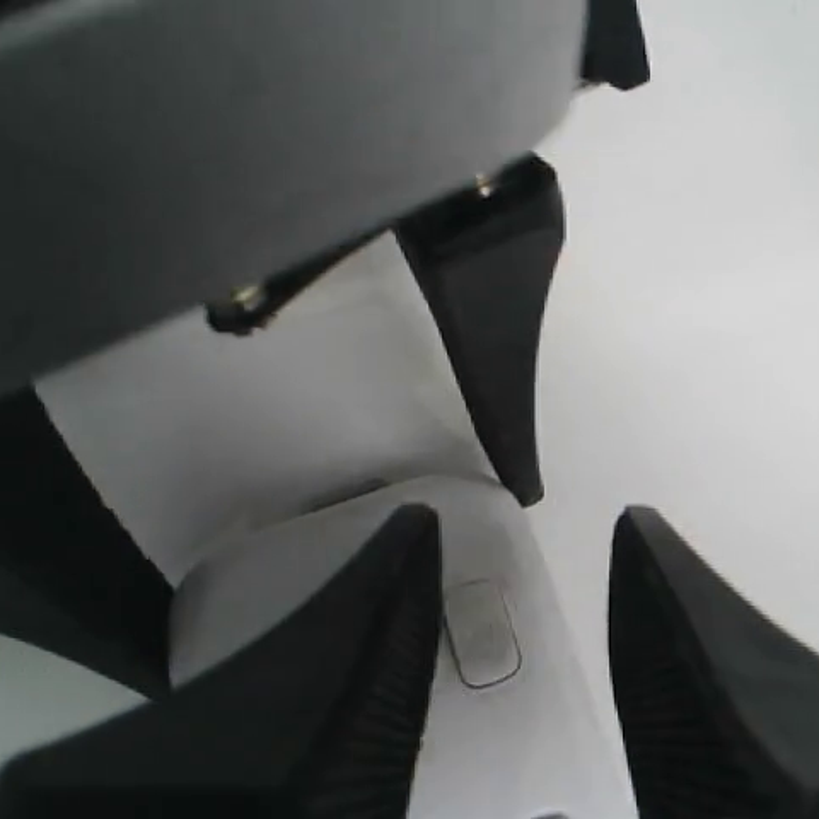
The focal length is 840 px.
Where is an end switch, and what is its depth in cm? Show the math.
Location: (483, 632)
Opposite edges: (465, 584), (495, 683)
Span in the image = √((495 - 465)² + (683 - 584)²) = 103 px
Actual span ≈ 1.8 cm
Depth = focal length × actual span / span in the image = 840 × 1.8 / 103 = 14.7 cm
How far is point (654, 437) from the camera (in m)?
0.198
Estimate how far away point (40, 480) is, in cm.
13.5
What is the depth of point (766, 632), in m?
0.083
